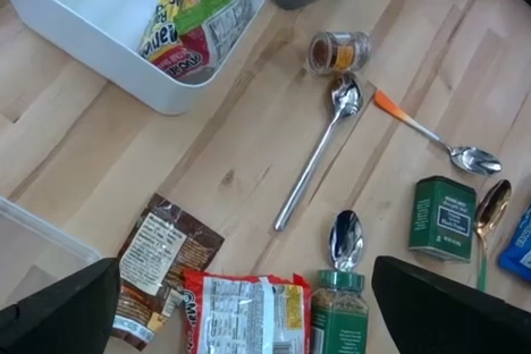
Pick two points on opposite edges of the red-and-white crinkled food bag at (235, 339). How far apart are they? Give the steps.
Physical span ~ 10.6 cm
Opposite edges: (187, 339), (308, 340)
Span in the image = sqrt((308 - 187)**2 + (340 - 339)**2) = 121 px
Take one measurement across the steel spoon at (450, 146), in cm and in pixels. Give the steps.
Physical span ~ 16.1 cm
Opposite edges: (375, 104), (496, 172)
Span in the image = sqrt((496 - 375)**2 + (172 - 104)**2) = 139 px
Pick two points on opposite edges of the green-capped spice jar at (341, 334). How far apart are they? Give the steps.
Physical span ~ 4.6 cm
Opposite edges: (312, 333), (365, 335)
Span in the image = sqrt((365 - 312)**2 + (335 - 333)**2) = 53 px
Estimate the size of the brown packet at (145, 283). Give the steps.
Physical span ~ 11.9 cm
Opposite edges: (113, 334), (190, 215)
Span in the image = sqrt((190 - 113)**2 + (334 - 215)**2) = 142 px
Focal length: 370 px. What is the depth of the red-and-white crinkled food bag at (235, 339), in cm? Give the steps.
Distance = focal length * physical span / span in the image = 370 * 10.6 / 121 = 32.4 cm
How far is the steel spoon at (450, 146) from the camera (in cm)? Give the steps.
Distance = focal length * physical span / span in the image = 370 * 16.1 / 139 = 42.9 cm
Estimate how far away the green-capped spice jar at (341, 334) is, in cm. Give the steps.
Distance = focal length * physical span / span in the image = 370 * 4.6 / 53 = 32.1 cm
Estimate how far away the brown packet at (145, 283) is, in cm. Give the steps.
Distance = focal length * physical span / span in the image = 370 * 11.9 / 142 = 31.0 cm
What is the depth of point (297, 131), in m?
0.386
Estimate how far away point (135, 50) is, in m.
0.349
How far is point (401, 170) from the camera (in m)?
0.414
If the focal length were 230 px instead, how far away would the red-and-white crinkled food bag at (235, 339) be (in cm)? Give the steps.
Distance = focal length * physical span / span in the image = 230 * 10.6 / 121 = 20.1 cm
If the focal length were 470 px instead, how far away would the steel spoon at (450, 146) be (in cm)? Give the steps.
Distance = focal length * physical span / span in the image = 470 * 16.1 / 139 = 54.4 cm
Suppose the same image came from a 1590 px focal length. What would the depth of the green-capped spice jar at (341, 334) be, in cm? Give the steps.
Distance = focal length * physical span / span in the image = 1590 * 4.6 / 53 = 138.0 cm
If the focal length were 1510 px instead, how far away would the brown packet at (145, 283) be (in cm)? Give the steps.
Distance = focal length * physical span / span in the image = 1510 * 11.9 / 142 = 126.5 cm
